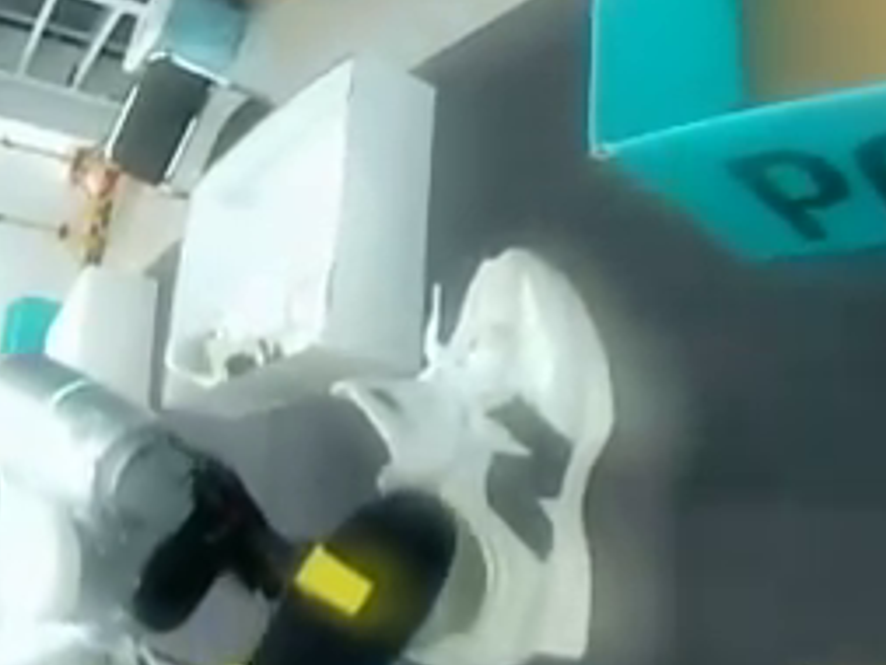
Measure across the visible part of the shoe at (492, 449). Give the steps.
Real size ≈ 23.4 cm
Edges: (456, 320), (552, 657)
Size in pixels = sqrt((552 - 456)^2 + (657 - 320)^2) = 350 px
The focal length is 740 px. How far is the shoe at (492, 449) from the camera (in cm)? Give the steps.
Depth = focal length * real size / size in pixels = 740 * 23.4 / 350 = 49.5 cm
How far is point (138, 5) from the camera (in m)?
3.192
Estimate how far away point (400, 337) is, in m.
0.621
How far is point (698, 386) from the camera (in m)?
0.445
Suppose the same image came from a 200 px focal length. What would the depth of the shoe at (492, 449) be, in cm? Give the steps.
Depth = focal length * real size / size in pixels = 200 * 23.4 / 350 = 13.4 cm
